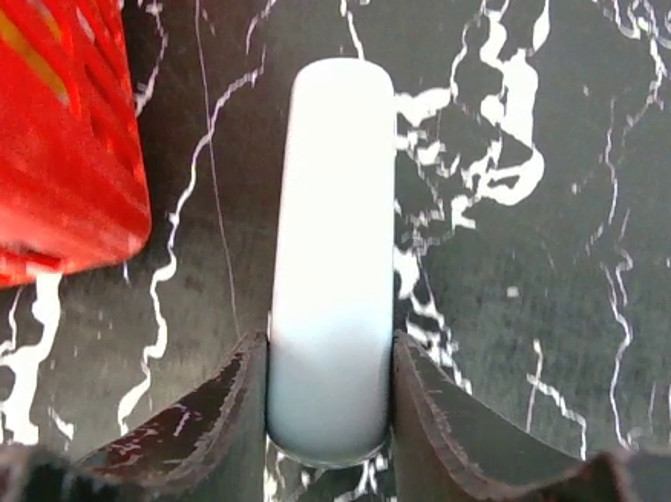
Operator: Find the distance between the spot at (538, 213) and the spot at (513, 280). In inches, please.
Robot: 0.9 in
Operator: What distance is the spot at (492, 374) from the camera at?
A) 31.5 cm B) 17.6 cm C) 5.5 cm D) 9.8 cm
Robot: B
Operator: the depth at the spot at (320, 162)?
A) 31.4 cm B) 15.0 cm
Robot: B
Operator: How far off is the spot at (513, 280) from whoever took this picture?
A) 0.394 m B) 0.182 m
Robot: B
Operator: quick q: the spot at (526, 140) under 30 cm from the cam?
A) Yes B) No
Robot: A
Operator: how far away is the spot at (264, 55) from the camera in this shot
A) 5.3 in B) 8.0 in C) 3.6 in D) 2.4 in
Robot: B
